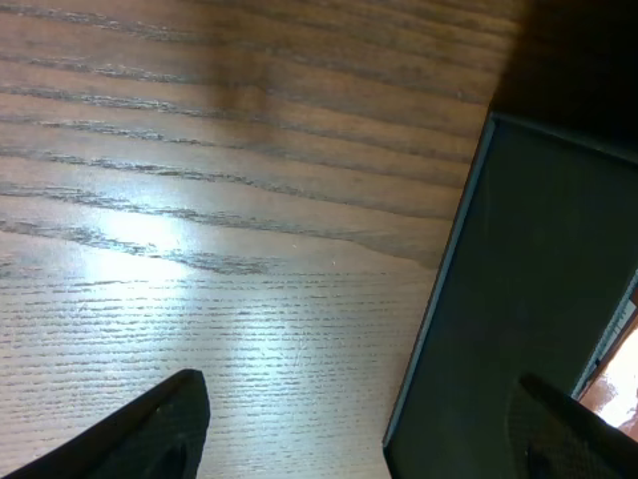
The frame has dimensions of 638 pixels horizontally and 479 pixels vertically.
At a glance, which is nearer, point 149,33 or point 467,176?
point 149,33

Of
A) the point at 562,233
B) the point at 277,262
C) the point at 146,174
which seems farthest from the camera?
the point at 277,262

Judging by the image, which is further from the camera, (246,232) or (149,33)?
(246,232)

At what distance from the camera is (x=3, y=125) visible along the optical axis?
137 millimetres

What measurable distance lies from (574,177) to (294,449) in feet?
0.603

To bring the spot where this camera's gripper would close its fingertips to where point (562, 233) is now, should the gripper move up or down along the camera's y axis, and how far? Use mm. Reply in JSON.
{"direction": "up", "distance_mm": 36}

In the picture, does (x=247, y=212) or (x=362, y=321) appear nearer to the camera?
(x=247, y=212)

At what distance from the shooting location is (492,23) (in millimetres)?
144

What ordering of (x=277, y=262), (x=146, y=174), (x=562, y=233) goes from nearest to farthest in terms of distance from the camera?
(x=562, y=233), (x=146, y=174), (x=277, y=262)

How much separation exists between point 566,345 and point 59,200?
165mm

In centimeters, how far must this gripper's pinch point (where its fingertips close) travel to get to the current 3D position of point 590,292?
7.0

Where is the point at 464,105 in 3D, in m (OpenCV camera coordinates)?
(0.054, -0.049, 0.156)

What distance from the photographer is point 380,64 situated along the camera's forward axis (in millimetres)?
145

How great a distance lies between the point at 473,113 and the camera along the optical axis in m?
0.158

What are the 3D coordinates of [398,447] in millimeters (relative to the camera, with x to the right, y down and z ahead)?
(41, 107, 218)

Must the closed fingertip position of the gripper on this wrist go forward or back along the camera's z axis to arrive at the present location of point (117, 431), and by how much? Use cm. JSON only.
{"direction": "back", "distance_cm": 2.7}

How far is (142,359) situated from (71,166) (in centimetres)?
8.2

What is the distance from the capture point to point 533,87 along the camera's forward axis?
0.157 m

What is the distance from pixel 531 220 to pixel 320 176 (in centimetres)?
7.4

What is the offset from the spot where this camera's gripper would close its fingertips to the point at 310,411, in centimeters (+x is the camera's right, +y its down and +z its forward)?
(-1.1, 5.0, 11.6)

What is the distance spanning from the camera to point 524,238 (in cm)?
13.7

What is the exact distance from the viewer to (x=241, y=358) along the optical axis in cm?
19.0

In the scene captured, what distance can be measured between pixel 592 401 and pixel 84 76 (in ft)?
0.569

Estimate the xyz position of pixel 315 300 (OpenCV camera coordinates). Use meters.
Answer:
(-0.001, 0.025, 0.183)

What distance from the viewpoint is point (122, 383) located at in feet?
0.610

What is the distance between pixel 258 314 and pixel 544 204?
11.6cm

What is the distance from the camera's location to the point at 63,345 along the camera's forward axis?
17.3 cm
